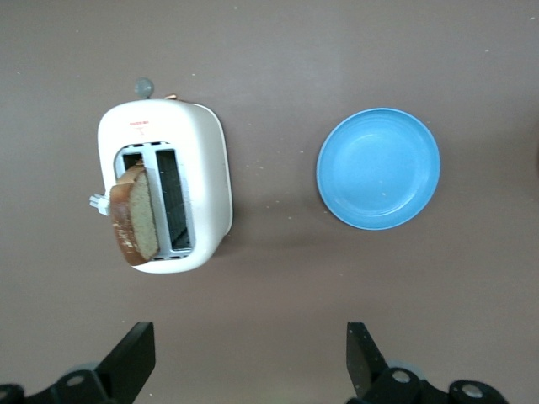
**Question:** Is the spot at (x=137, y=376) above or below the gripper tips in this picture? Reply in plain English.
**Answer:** In the picture, the spot at (x=137, y=376) is below the gripper tips.

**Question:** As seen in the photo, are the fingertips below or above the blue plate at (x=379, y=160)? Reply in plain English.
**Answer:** In the photo, the fingertips are below the blue plate at (x=379, y=160).

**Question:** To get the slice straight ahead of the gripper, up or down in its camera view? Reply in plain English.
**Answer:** In the gripper's camera frame, the direction toward the slice is up.

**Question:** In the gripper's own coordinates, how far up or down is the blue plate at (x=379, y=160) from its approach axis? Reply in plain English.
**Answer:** The TCP, moving up or down in gripper coordinates to center on the blue plate at (x=379, y=160), needs to go 104 mm up.

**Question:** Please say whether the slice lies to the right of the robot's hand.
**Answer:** no

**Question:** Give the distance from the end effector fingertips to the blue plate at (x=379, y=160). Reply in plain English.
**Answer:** Distance from the fingertips to the blue plate: 443 mm.

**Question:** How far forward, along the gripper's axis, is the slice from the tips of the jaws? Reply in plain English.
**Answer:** Depth-wise, along the approach, the slice lies in front of the fingers by 188 mm.

